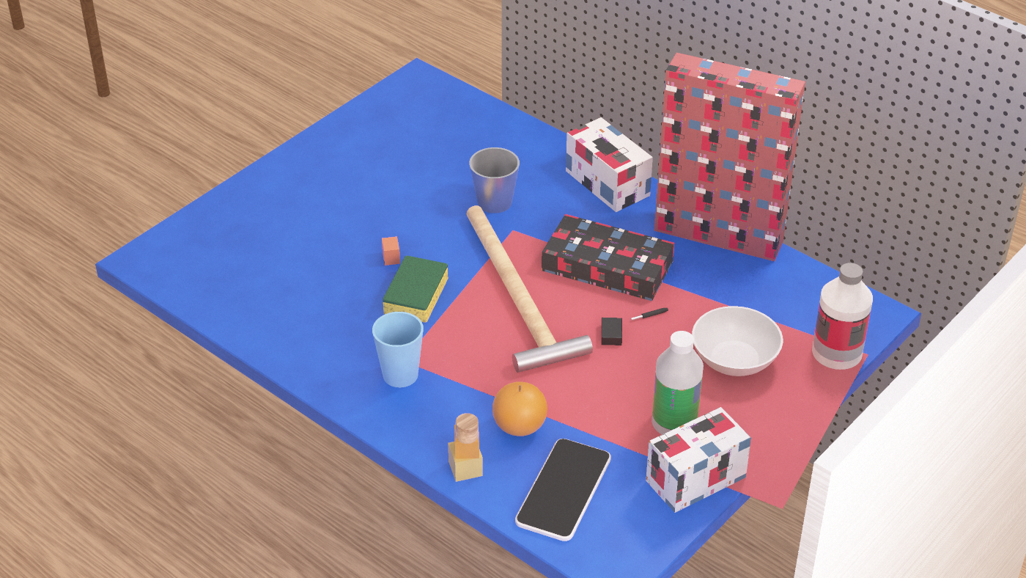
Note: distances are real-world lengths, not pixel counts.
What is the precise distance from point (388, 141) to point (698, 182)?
541 mm

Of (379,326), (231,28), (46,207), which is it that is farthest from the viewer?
(231,28)

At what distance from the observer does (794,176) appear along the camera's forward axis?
9.397 ft

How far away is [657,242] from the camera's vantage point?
2558mm

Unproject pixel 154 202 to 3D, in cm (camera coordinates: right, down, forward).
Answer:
(-77.7, -18.7, 377.9)

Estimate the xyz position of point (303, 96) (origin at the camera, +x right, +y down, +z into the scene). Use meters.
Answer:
(-0.489, -0.449, 4.070)

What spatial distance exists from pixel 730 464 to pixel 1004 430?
343mm

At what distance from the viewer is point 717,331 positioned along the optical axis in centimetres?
245.0

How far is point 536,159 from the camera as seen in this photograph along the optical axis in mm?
2766

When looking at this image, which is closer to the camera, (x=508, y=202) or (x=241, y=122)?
(x=508, y=202)

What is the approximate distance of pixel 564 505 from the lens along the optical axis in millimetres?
2223

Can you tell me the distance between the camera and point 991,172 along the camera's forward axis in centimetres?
258.8

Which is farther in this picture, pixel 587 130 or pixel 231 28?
pixel 231 28

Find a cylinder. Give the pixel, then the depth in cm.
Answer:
[467, 428], 220.3 cm

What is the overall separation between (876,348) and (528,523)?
591 millimetres

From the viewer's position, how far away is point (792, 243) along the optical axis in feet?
9.674

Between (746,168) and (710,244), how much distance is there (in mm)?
162

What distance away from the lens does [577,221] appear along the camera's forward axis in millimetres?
2592
